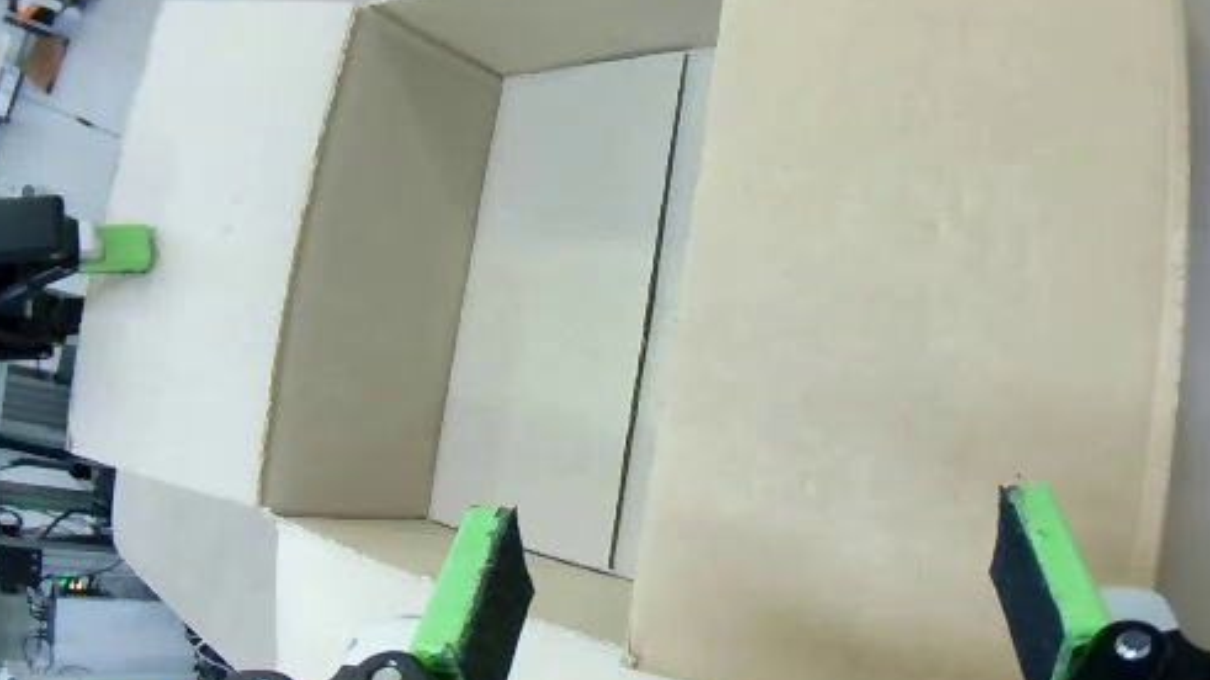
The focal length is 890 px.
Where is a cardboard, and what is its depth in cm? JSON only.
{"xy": [932, 294], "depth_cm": 20.5}
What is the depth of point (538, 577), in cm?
34.5
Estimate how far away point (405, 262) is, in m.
0.423
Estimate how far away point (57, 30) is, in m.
3.282
